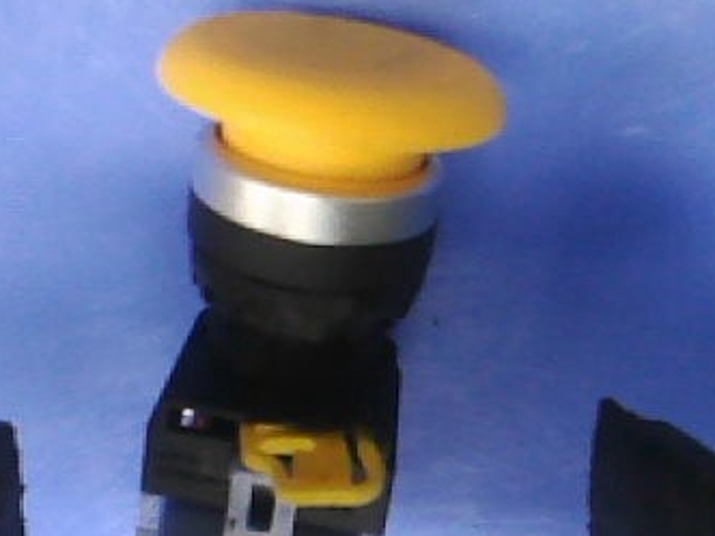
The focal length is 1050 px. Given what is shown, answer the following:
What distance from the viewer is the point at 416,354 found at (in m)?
0.155

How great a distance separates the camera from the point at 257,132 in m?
0.110

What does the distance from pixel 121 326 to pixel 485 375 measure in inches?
2.13

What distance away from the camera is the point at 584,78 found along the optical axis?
0.136 meters

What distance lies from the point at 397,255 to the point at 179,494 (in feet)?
0.127

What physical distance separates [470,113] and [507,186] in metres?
0.031

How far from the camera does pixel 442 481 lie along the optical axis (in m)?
0.164

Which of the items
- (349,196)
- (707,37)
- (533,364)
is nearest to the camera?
(349,196)

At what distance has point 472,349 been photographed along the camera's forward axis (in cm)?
15.3

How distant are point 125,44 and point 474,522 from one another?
0.089 m

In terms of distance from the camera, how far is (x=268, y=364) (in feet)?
0.401

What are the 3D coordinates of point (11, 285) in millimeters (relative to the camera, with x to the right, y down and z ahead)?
(-51, 3, 154)

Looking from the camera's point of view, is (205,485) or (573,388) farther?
(573,388)

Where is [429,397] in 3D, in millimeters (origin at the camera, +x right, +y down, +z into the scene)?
(11, 19, 157)

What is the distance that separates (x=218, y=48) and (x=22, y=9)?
37mm

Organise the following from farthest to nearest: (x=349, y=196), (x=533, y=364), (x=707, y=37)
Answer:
(x=533, y=364) > (x=707, y=37) > (x=349, y=196)

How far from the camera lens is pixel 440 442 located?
0.161 meters

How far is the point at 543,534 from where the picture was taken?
16.6 cm

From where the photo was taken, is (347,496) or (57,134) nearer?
(347,496)

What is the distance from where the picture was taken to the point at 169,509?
12.6 centimetres

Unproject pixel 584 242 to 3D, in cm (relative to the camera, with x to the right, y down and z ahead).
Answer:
(3.1, -0.4, 14.4)
